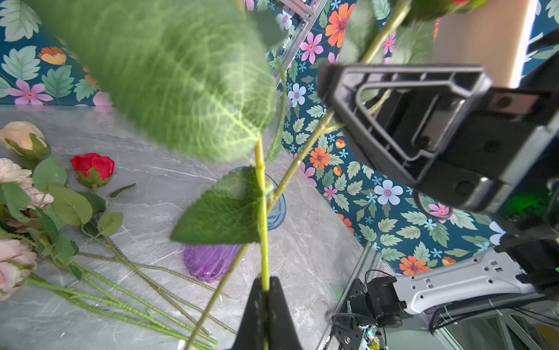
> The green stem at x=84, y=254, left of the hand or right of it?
left
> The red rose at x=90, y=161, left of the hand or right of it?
left
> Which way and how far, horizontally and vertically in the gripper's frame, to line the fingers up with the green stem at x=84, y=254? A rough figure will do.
left by 29 centimetres, down by 16 centimetres
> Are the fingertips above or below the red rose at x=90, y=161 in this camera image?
below
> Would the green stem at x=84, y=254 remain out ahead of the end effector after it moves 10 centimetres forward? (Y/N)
Y
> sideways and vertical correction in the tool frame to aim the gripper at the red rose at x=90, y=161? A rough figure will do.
left by 32 centimetres, down by 5 centimetres
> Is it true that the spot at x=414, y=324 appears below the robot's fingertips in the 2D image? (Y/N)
Y
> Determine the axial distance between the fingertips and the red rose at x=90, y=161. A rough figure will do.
27 centimetres
